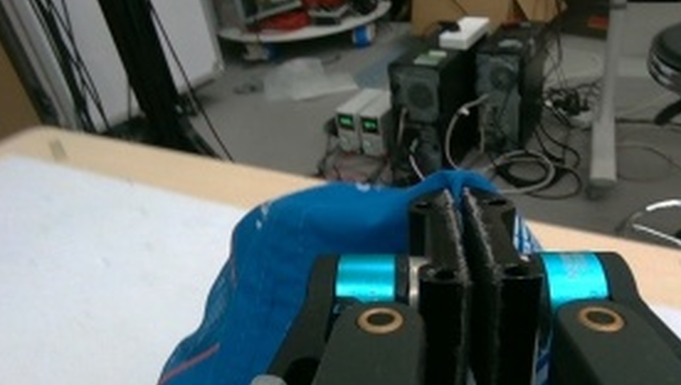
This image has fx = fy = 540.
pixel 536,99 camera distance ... 173 centimetres
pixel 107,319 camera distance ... 36 centimetres
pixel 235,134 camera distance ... 219 centimetres
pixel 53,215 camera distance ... 49 centimetres
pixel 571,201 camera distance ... 145 centimetres
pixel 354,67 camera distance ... 264 centimetres
